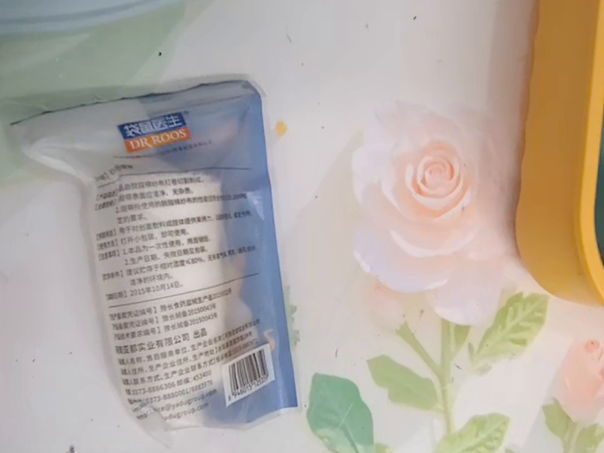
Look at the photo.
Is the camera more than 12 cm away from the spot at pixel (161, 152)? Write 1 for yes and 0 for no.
1
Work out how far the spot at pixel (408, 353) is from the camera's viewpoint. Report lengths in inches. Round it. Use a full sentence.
The camera sees the spot at pixel (408, 353) at a depth of 11 in.
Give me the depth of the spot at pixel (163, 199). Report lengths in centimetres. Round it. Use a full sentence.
Relative to the camera, the spot at pixel (163, 199) sits at a depth of 22 cm.
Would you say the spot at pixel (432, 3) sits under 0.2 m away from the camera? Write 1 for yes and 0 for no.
0
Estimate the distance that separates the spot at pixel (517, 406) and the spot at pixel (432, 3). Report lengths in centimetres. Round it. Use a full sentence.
The segment joining the spot at pixel (517, 406) and the spot at pixel (432, 3) has a length of 21 cm.
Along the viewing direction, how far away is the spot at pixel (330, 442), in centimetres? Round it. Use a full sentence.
The camera is separated from the spot at pixel (330, 442) by 27 cm.
